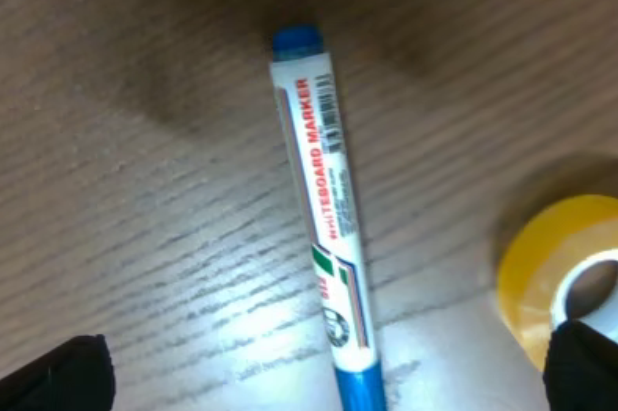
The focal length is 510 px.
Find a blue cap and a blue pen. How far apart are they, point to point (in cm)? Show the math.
Blue cap: at (359, 385), depth ~ 15.9 cm
Blue pen: at (300, 66), depth ~ 12.6 cm
Difference in the image plane ~ 9.3 cm
Depth difference = 15.9 - 12.6 = 3.3 cm
Distance = sqrt(difference in the image plane**2 + depth difference**2) = sqrt(9.3**2 + 3.3**2) = 9.9 cm
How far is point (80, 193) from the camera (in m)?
0.151
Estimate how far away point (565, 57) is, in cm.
14.2
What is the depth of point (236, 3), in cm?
13.6
